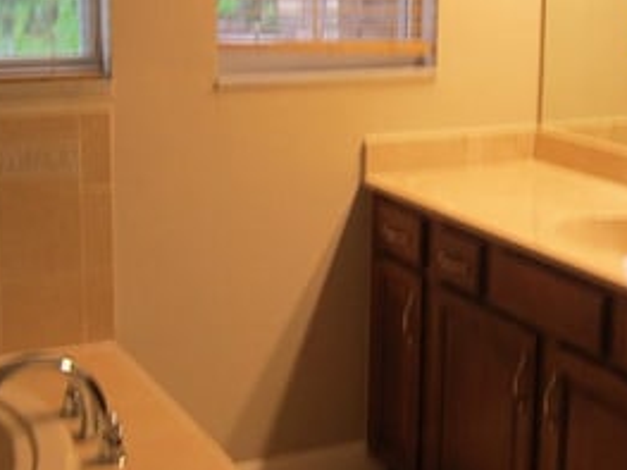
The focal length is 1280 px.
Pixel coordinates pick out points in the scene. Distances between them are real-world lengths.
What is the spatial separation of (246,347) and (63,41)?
0.88m

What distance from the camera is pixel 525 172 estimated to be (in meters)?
3.28

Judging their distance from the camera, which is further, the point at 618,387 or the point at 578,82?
the point at 578,82

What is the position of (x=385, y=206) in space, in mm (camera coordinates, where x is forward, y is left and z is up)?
(3173, -179, 72)

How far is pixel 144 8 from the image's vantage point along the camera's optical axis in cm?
288

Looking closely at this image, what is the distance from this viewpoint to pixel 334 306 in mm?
3300

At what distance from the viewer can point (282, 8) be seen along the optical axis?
3071 millimetres

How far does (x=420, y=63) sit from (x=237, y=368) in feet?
2.97

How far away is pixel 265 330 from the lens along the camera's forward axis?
322cm

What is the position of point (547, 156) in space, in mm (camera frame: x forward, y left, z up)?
(3394, -628, 211)

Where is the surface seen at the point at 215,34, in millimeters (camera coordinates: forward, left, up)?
(2978, 228, 468)

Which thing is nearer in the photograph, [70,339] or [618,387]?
[618,387]

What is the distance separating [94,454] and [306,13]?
1.28 metres

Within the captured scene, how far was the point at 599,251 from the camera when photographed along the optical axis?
260cm

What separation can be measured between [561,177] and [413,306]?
0.53 meters

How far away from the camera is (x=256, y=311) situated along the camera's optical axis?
126 inches

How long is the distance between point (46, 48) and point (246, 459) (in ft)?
3.75

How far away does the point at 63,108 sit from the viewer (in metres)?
2.84

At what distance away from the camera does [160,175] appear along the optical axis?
9.85 ft

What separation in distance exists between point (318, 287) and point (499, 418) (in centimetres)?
68

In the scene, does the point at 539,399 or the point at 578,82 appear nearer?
the point at 539,399
